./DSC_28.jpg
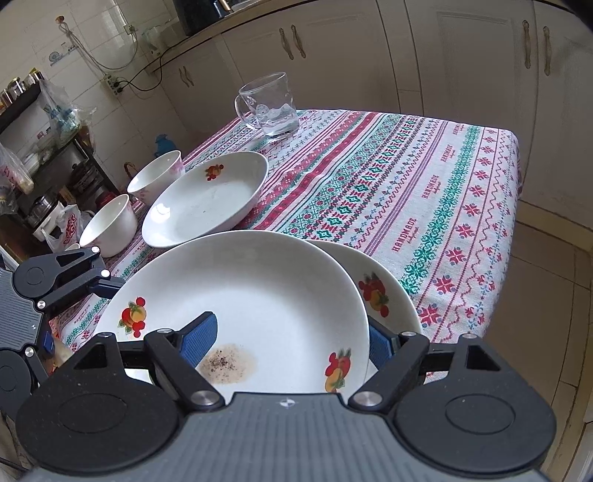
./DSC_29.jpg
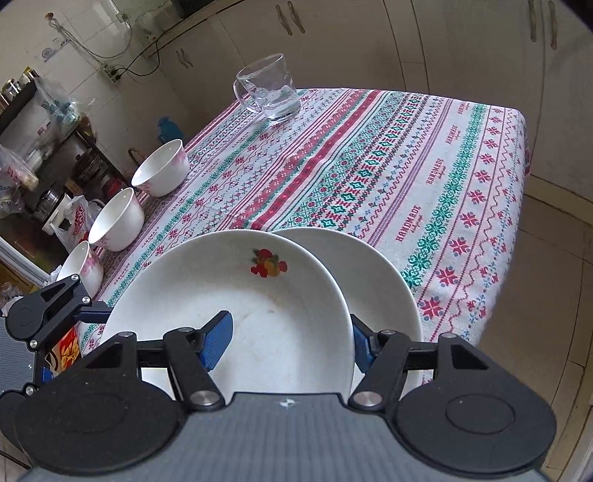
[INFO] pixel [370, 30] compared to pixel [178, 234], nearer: Pixel [178, 234]
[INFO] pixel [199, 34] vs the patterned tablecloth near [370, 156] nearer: The patterned tablecloth near [370, 156]
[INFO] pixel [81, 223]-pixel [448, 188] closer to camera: Pixel [448, 188]
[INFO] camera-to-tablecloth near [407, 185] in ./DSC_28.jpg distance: 26 cm
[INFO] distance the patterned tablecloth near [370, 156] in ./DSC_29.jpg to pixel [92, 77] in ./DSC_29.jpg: 189 cm
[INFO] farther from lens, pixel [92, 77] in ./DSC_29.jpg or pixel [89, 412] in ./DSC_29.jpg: Pixel [92, 77] in ./DSC_29.jpg
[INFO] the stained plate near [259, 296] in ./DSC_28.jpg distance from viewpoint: 18 cm
